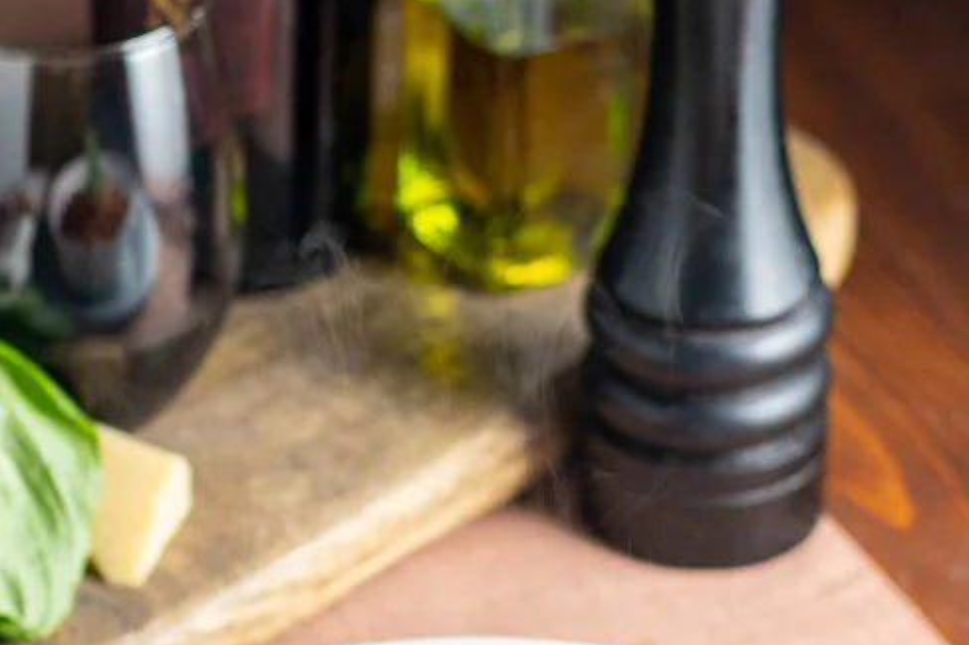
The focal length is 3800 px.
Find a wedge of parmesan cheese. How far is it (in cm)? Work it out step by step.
Pixel: (138, 507)
Edge pixels: (128, 584), (141, 437)
Span in the image = sqrt((141 - 128)^2 + (584 - 437)^2) = 148 px
Actual span ≈ 3.5 cm
Depth = focal length * actual span / span in the image = 3800 * 3.5 / 148 = 89.9 cm
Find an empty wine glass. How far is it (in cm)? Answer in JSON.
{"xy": [62, 155], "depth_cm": 90.1}
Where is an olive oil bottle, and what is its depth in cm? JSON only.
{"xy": [519, 116], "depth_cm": 96.3}
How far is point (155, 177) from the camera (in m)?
0.906
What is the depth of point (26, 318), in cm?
91.5
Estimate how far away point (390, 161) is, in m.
1.005
